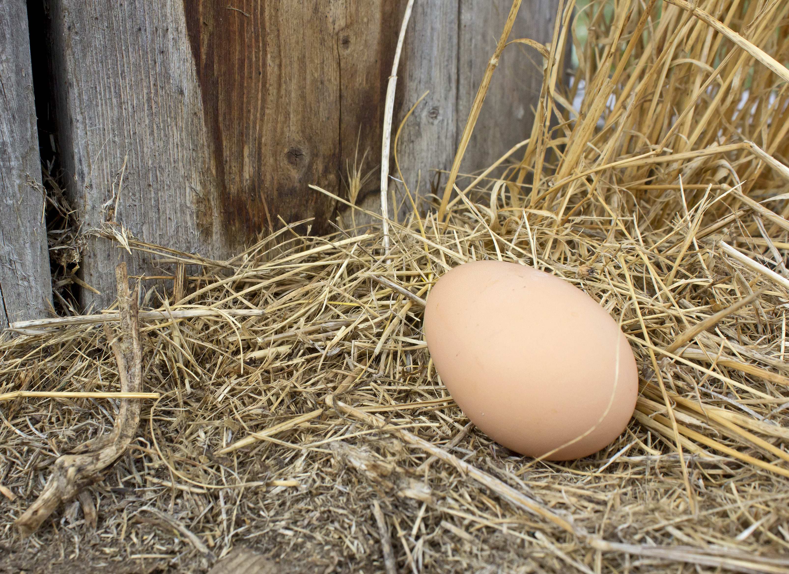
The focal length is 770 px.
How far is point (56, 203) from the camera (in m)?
0.228
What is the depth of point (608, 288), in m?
0.228
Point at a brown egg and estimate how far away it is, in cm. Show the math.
Position in the image: (530, 359)
Opposite edges: (437, 283), (620, 431)
Size in the image = √((620 - 437)² + (431 - 283)²) = 235 px
Real size ≈ 5.7 cm
Depth = focal length × real size / size in the image = 770 × 5.7 / 235 = 18.7 cm
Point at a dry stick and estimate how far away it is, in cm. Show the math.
Position in the image: (102, 445)
Opposite edges: (31, 533), (125, 266)
Size in the image = √((125 - 31)² + (533 - 266)²) = 283 px
Real size ≈ 6.9 cm
Depth = focal length × real size / size in the image = 770 × 6.9 / 283 = 18.8 cm
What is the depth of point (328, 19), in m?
0.252
